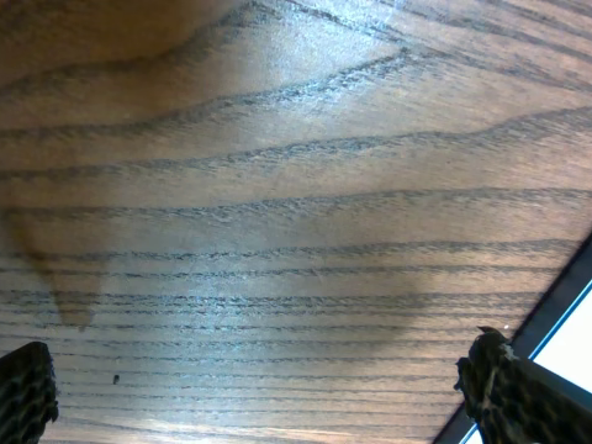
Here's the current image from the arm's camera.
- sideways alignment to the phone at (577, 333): right: 10.4 centimetres
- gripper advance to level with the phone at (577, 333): 2.6 centimetres
